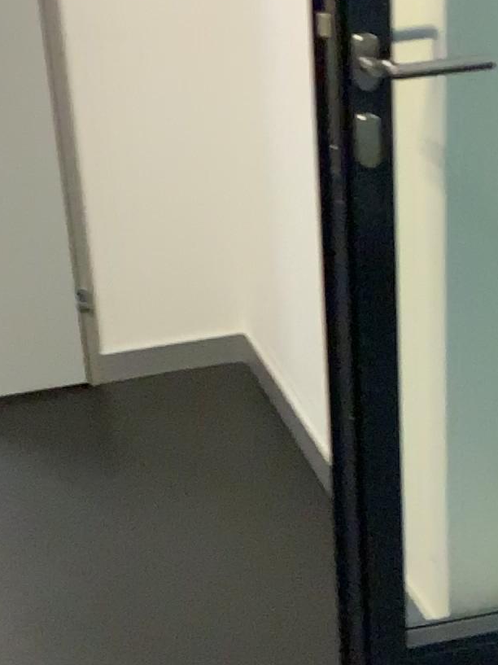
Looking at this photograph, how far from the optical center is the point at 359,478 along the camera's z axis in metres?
1.88

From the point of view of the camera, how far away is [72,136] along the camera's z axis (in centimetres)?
309

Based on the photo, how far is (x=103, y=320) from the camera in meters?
3.32

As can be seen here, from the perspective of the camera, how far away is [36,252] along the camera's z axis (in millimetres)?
3189

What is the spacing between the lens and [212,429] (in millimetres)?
2991

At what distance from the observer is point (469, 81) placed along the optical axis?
176cm

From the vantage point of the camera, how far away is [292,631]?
2262 millimetres

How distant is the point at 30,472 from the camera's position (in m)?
2.88

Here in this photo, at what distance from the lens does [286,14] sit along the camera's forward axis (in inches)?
98.6
